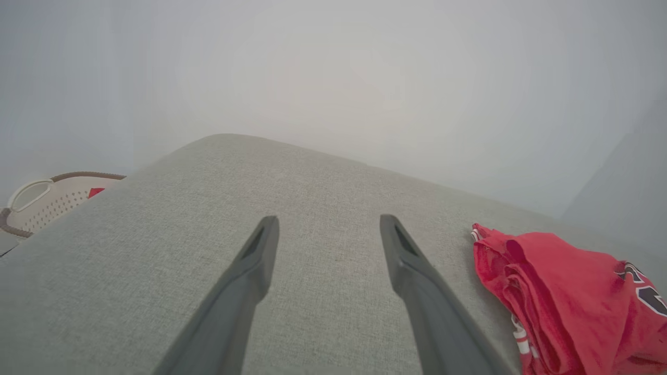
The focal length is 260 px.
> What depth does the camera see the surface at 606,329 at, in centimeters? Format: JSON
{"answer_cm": 20.7}
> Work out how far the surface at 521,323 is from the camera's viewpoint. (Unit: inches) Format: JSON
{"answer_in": 9.4}
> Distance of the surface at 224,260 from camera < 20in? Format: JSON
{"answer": true}
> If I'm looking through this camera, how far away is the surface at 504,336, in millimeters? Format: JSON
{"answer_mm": 230}
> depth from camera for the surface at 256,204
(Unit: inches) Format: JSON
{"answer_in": 12.7}
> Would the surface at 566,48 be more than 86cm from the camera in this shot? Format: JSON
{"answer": false}
